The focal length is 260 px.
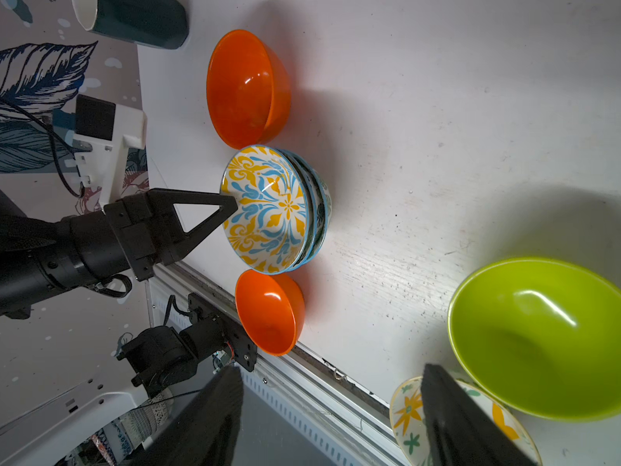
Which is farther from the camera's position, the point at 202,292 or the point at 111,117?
the point at 202,292

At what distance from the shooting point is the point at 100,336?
2.166ft

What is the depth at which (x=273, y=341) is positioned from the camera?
14.54 inches

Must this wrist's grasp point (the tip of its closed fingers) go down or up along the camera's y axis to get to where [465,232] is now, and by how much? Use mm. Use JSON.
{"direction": "up", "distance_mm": 50}

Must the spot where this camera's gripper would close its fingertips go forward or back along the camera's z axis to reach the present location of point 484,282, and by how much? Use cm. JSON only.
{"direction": "forward", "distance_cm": 9.8}

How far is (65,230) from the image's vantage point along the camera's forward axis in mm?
222

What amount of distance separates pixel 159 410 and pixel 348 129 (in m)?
0.806

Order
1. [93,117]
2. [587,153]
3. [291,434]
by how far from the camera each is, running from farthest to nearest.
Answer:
1. [291,434]
2. [93,117]
3. [587,153]

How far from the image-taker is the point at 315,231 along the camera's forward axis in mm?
246

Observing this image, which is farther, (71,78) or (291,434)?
(71,78)

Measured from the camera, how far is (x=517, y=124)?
7.48 inches

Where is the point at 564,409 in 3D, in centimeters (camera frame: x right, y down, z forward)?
(17.3, 11.2, 16.5)

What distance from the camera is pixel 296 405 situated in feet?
1.384

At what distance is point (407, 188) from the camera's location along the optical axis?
0.823 ft

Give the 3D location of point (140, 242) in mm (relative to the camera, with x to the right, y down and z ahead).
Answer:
(-135, 7, 221)

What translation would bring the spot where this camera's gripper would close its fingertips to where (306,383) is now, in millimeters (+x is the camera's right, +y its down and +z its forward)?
(-13, 162, 303)

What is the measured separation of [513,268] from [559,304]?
1.84 inches

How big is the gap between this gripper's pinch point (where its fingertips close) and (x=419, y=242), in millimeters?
194

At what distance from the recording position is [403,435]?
0.852 ft

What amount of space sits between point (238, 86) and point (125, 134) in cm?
14.1

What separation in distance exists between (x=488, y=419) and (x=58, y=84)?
0.697 meters

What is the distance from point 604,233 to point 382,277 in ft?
0.595

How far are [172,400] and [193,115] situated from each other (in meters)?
0.688

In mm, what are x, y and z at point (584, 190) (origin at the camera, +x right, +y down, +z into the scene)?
(200, -29, 174)

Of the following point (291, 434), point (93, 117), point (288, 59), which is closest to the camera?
point (93, 117)

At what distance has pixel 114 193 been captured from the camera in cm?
23.4
